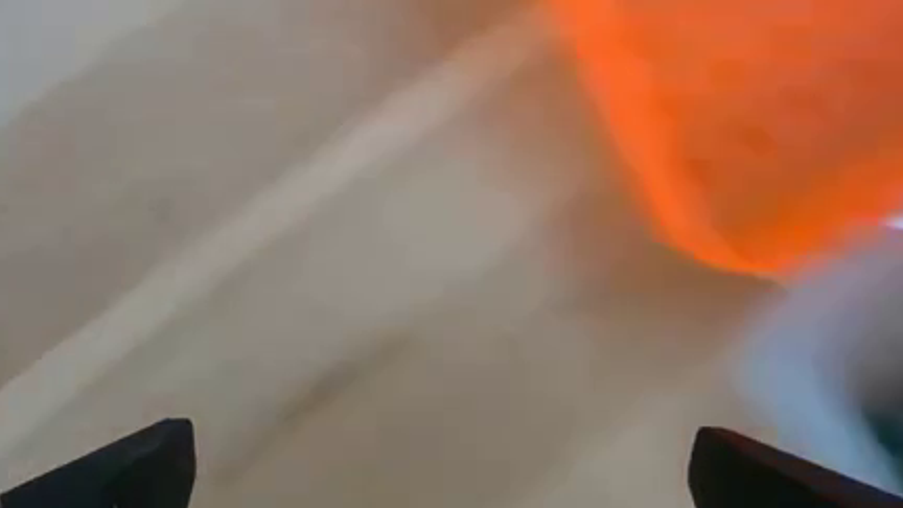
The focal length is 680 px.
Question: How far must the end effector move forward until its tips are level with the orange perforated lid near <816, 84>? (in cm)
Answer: Approx. 7.5 centimetres

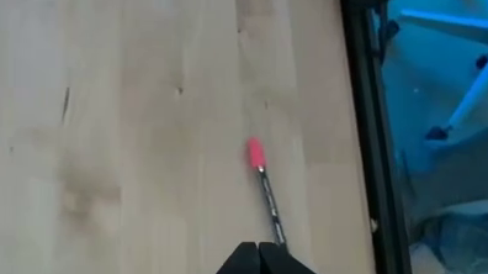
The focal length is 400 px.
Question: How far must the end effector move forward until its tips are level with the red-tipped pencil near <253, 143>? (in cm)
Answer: Approx. 21.0 centimetres

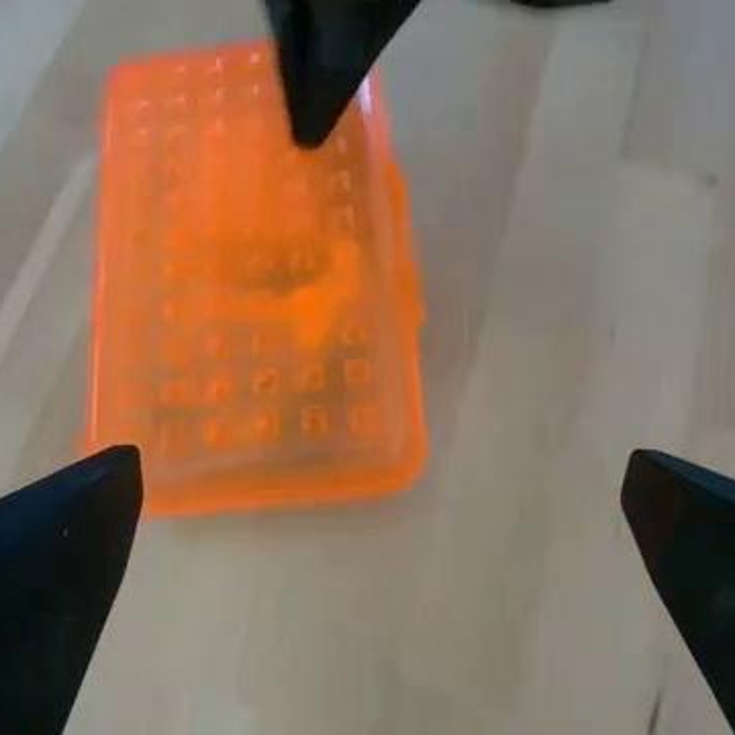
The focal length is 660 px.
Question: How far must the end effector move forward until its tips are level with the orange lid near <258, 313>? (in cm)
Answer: Approx. 17.7 centimetres

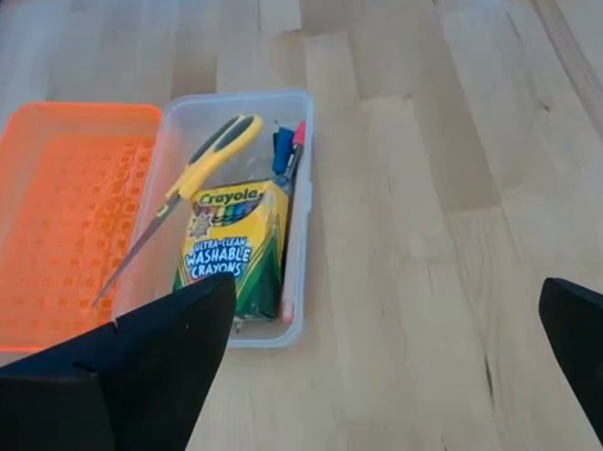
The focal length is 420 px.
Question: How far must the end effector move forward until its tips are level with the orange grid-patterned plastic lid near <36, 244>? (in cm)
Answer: Approx. 22.5 centimetres

